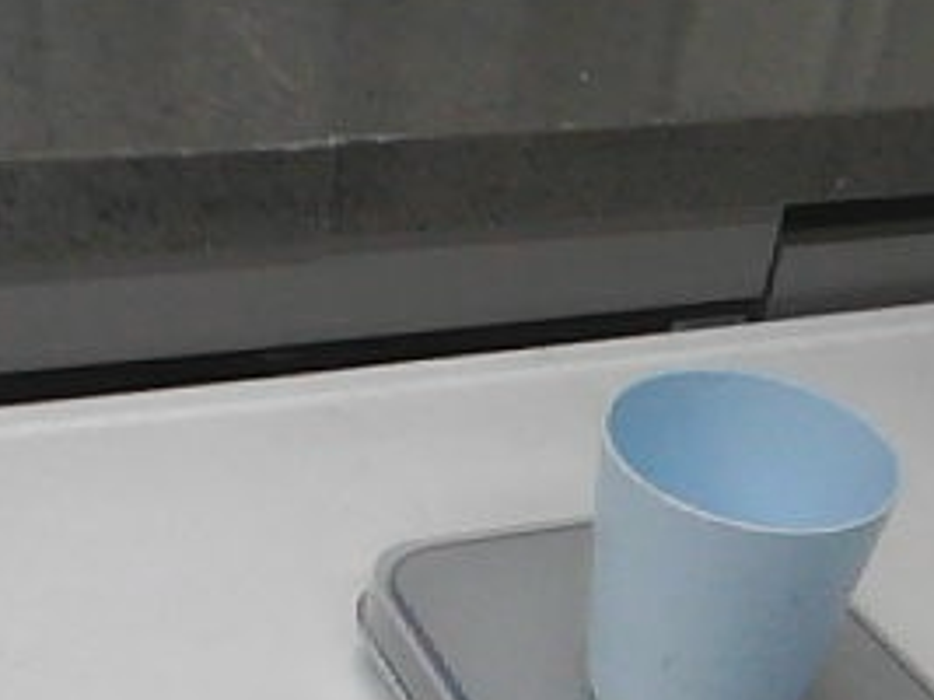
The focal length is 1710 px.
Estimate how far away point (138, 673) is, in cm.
51.6
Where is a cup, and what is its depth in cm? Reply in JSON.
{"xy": [722, 582], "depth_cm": 41.6}
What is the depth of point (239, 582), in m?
0.56
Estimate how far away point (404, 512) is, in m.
0.60
